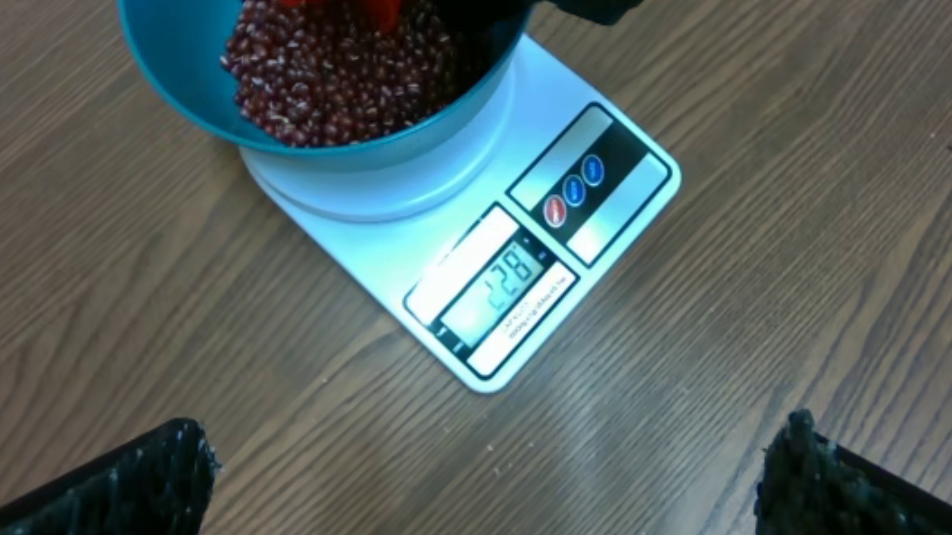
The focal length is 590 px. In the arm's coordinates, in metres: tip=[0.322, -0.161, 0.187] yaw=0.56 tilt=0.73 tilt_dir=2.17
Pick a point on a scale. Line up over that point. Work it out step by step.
Scale: pixel (480, 233)
Spot straight below the gripper: (507, 424)
Error right in the image ~ -0.012 m
Error up in the image ~ 0.089 m
Image right, in the arm's axes = (cos(yaw), sin(yaw)) = (cos(0.56), sin(0.56)) = (0.847, 0.531)
Image up, in the arm's axes = (-sin(yaw), cos(yaw)) = (-0.531, 0.847)
Move = error right * image right + error up * image up = -0.012 * (0.847, 0.531) + 0.089 * (-0.531, 0.847) = (-0.057, 0.069) m
Target = tip + move = (0.322, -0.161) + (-0.057, 0.069) = (0.265, -0.092) m
Length of the move = sqrt((-0.057)**2 + 0.069**2) = 0.089 m
Lined up to begin with (within 0.02 m)? 0.089 >= 0.02, so no
